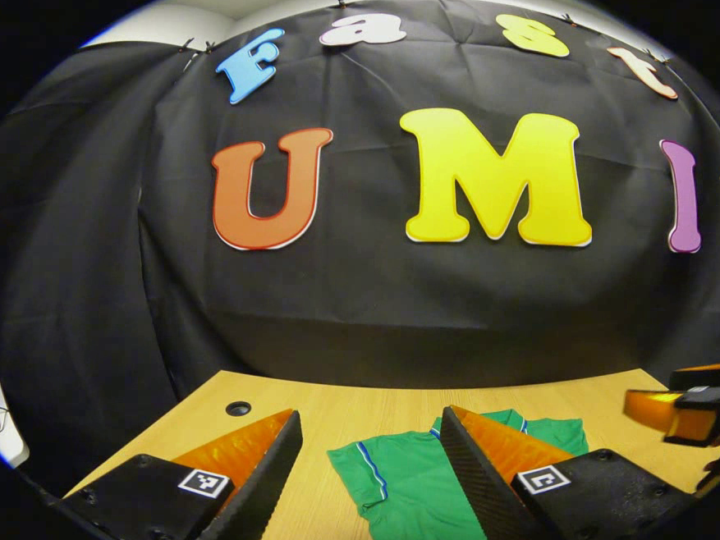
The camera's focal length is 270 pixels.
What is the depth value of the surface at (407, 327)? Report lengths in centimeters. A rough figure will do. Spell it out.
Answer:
Forty-three centimetres
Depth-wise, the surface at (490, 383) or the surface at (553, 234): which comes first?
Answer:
The surface at (553, 234)
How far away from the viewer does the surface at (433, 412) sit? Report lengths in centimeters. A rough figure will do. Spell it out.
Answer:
Thirty-eight centimetres
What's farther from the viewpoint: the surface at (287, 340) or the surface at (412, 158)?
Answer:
The surface at (287, 340)
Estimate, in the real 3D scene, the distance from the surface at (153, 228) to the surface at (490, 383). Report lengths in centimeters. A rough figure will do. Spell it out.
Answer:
Eighty-two centimetres
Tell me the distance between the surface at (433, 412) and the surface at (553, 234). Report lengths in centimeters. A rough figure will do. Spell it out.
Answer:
Forty-one centimetres
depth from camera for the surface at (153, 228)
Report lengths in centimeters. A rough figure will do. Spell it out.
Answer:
Forty-six centimetres
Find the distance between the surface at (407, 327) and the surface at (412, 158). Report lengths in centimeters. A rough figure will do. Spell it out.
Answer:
Thirty-two centimetres
